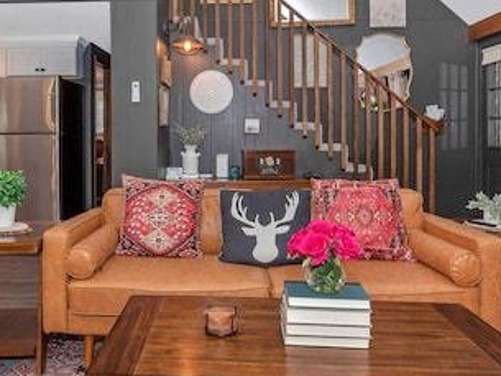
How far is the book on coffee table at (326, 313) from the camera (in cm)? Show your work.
Endpoints: (281, 313), (371, 319)
Actual size ≈ 28.7 cm
Size in pixels = √((371 − 281)² + (319 − 313)²) = 90 px
Focal length ≈ 510 px
Depth = focal length × actual size ÷ size in pixels = 510 × 28.7 ÷ 90 = 162.6 cm
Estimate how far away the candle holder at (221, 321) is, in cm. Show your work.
Endpoints: (204, 321), (237, 321)
Actual size ≈ 10.8 cm
Size in pixels = 237 − 204 = 33 px
Depth = focal length × actual size ÷ size in pixels = 510 × 10.8 ÷ 33 = 166.9 cm
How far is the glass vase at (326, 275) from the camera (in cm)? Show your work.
Endpoints: (304, 275), (344, 275)
Actual size ≈ 13.3 cm
Size in pixels = 344 − 304 = 40 px
Depth = focal length × actual size ÷ size in pixels = 510 × 13.3 ÷ 40 = 169.6 cm
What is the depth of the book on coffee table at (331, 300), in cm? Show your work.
Endpoints: (281, 294), (370, 296)
Actual size ≈ 28.4 cm
Size in pixels = √((370 − 281)² + (296 − 294)²) = 89 px
Depth = focal length × actual size ÷ size in pixels = 510 × 28.4 ÷ 89 = 162.7 cm
